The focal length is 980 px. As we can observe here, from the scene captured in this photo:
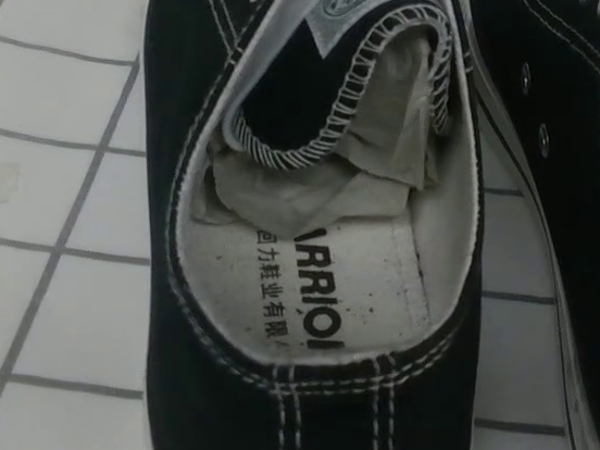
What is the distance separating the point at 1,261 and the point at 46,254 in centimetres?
1.1

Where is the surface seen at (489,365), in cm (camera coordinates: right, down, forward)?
(4.8, 3.6, 24.7)

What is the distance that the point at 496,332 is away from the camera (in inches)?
10.00

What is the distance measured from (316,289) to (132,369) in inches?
1.90

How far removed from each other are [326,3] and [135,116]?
0.341ft

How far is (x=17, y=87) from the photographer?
0.311 metres

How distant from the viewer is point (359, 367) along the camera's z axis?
0.152 m

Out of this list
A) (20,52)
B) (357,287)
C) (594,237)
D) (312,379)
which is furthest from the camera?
(20,52)

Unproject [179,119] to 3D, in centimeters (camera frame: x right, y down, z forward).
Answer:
(-2.5, -2.3, 21.6)

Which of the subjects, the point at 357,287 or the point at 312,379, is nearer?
the point at 312,379

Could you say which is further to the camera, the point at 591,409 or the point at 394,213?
the point at 394,213

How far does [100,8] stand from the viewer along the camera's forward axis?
1.111 feet

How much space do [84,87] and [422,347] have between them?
0.186m

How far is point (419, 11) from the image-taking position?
0.656ft

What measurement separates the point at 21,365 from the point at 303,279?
0.225 ft

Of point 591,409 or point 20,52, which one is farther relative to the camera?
point 20,52

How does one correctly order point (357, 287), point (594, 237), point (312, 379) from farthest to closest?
point (357, 287) > point (594, 237) > point (312, 379)

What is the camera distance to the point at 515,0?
26.9 cm

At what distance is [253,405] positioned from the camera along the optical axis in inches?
6.11

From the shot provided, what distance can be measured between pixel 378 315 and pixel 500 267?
54 mm

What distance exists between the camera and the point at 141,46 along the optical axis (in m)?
0.327

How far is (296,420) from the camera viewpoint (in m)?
0.154

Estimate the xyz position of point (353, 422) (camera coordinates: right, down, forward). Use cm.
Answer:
(0.8, 3.1, 15.5)
